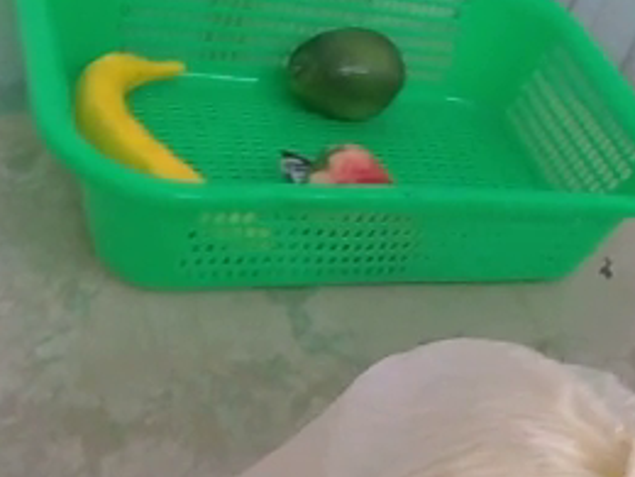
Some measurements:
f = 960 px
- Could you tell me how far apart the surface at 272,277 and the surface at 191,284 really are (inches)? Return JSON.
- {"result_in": 1.7}
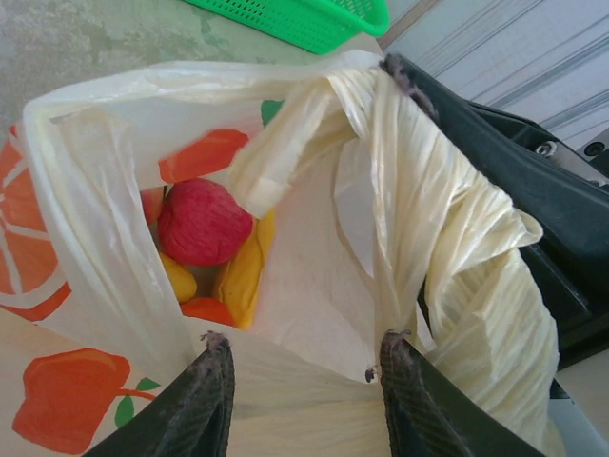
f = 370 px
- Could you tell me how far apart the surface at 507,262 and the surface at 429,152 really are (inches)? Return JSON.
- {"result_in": 1.3}
